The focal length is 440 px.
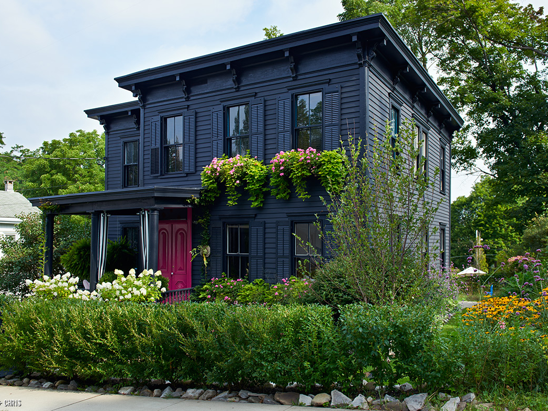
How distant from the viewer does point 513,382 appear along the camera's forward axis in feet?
15.8

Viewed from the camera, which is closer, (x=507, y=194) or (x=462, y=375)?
(x=462, y=375)

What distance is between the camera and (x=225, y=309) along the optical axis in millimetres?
5748

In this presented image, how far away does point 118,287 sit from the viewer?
8483 millimetres

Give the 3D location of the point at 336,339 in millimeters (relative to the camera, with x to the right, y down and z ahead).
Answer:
(726, 1561, 5103)

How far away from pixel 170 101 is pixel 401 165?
860 cm

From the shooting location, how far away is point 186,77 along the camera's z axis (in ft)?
41.0

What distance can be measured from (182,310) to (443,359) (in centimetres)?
322

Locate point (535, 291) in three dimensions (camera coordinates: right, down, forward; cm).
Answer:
(478, 157, 794)

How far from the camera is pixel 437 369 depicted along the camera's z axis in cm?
480

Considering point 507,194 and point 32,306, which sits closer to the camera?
point 32,306

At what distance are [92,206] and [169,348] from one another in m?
7.31

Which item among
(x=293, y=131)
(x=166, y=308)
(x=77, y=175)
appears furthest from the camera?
(x=77, y=175)

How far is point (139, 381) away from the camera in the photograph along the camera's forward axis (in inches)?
239

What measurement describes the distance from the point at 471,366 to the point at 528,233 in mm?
13265

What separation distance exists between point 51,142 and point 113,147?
2028 centimetres

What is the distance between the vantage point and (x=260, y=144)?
37.0 feet

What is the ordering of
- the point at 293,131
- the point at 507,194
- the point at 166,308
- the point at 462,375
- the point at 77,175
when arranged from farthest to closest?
the point at 77,175 > the point at 507,194 > the point at 293,131 > the point at 166,308 > the point at 462,375

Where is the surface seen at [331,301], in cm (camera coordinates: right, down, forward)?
(101, 171, 777)

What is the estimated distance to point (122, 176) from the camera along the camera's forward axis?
1576 centimetres

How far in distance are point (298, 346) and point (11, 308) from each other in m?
4.93

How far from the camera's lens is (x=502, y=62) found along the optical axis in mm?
23071

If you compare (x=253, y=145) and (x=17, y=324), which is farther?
(x=253, y=145)
